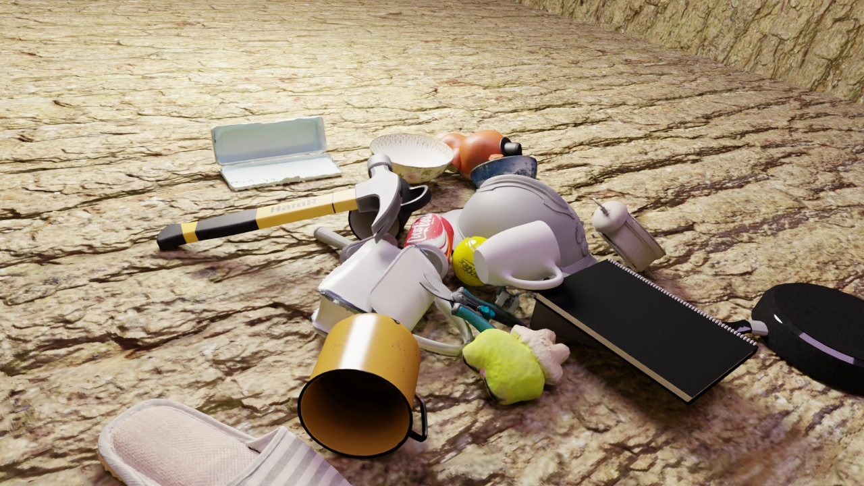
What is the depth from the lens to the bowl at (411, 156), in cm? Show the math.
Edge pixels: (371, 152), (453, 152)
Physical size across the view: about 14.1 cm
Size in pixels = 453 - 371 = 82 px
Focal length: about 620 px
Depth = focal length * physical size / size in pixels = 620 * 14.1 / 82 = 106.6 cm
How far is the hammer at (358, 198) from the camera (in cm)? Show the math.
Edge pixels: (160, 249), (392, 170)
Physical size across the view: about 32.0 cm
Size in pixels = sqrt((392 - 160)^2 + (249 - 170)^2) = 245 px
Depth = focal length * physical size / size in pixels = 620 * 32.0 / 245 = 81.0 cm
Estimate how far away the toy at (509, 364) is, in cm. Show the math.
Edge pixels: (461, 353), (569, 353)
Physical size across the view: about 11.7 cm
Size in pixels = 569 - 461 = 108 px
Depth = focal length * physical size / size in pixels = 620 * 11.7 / 108 = 67.2 cm
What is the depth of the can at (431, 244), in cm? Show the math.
Edge pixels: (408, 231), (449, 266)
Physical size across the view: about 7.4 cm
Size in pixels = sqrt((449 - 408)^2 + (266 - 231)^2) = 54 px
Depth = focal length * physical size / size in pixels = 620 * 7.4 / 54 = 85.0 cm
